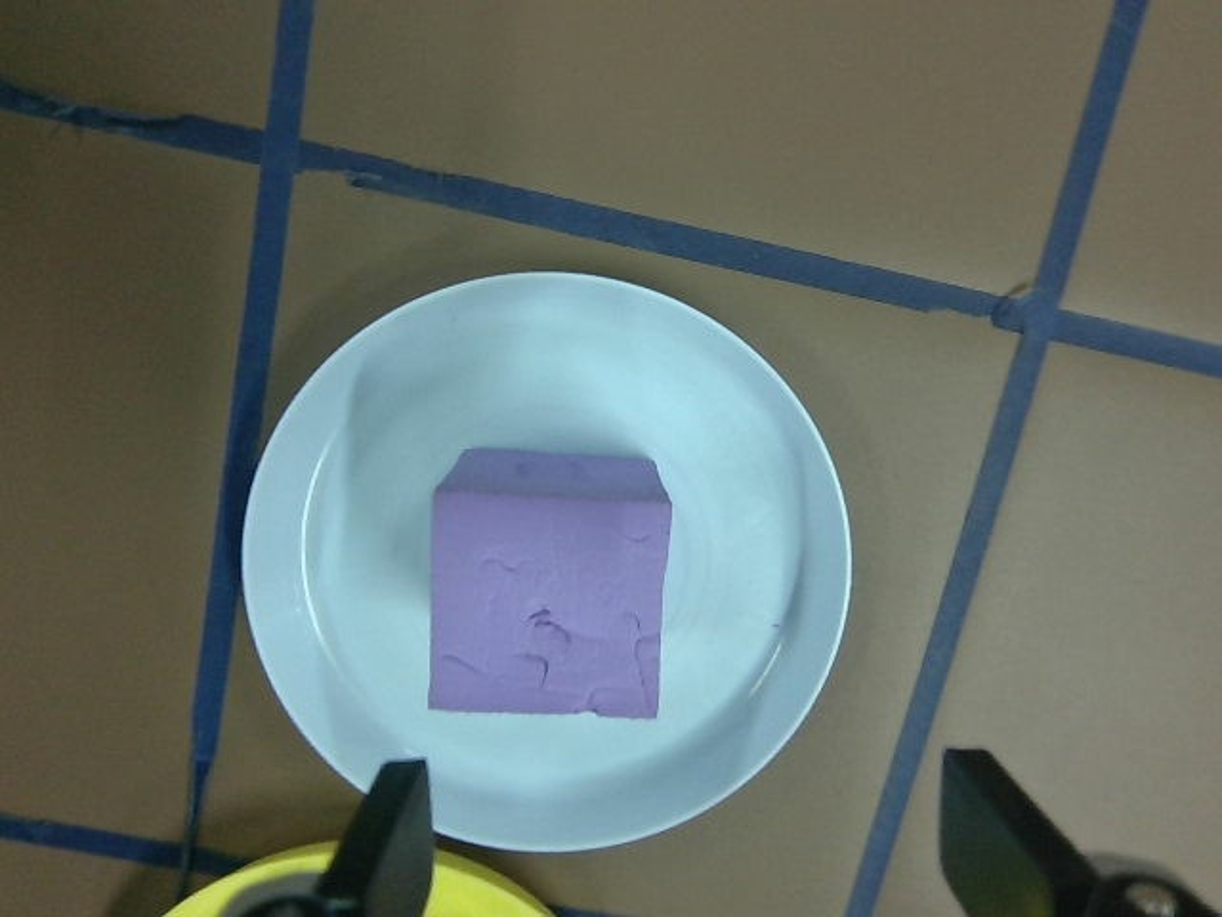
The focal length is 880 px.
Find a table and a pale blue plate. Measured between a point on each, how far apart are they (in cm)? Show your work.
Table: pixel (575, 113), depth ≈ 26.1 cm
Pale blue plate: pixel (766, 480), depth ≈ 28.1 cm
Offset across the image ≈ 12.4 cm
Depth offset = 28.1 - 26.1 = 2.0 cm
Distance = sqrt(offset across the image^2 + depth offset^2) = sqrt(12.4^2 + 2.0^2) = 12.6 cm
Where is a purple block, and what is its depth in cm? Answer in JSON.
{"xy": [550, 583], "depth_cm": 22.4}
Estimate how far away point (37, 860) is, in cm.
30.6
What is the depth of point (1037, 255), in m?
0.275
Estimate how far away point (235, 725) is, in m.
0.298
